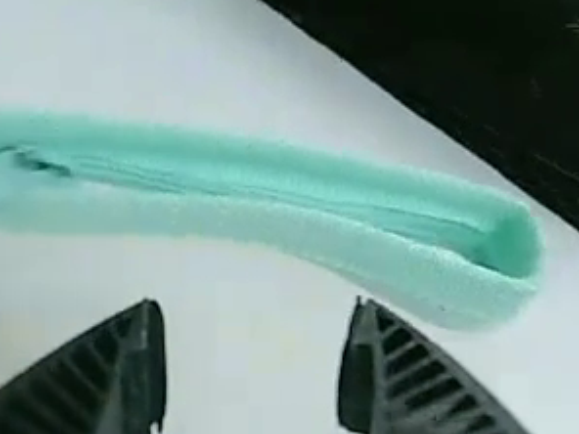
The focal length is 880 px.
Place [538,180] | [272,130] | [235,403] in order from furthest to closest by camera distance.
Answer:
[538,180], [272,130], [235,403]

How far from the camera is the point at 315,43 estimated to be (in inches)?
21.78

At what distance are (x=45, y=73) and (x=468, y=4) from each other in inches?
12.49

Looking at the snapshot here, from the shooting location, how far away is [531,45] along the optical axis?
2.024 feet

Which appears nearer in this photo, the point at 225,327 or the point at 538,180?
the point at 225,327

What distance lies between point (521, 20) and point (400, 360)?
1.725ft

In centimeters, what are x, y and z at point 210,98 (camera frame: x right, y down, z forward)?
(-4.4, -6.6, 48.5)

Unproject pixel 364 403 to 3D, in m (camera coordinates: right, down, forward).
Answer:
(0.010, 0.025, 0.121)

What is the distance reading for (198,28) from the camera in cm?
51.8

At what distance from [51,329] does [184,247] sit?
0.08 metres

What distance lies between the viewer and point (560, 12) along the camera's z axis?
0.58 meters

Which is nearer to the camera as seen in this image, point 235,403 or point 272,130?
point 235,403

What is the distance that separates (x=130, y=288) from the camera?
38.7 cm

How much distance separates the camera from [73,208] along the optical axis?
143 mm

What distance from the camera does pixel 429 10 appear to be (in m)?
0.65

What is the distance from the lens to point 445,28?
2.138ft

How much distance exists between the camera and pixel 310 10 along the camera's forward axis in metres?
0.74

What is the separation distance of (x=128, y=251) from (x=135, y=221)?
0.26 m

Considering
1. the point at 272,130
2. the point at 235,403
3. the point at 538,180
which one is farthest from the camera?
the point at 538,180

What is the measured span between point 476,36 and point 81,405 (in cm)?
57.2

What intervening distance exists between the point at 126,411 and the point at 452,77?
1.928ft

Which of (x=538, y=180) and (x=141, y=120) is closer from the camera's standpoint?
(x=141, y=120)

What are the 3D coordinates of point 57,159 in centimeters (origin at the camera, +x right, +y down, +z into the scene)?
(-3.8, -0.9, 14.2)
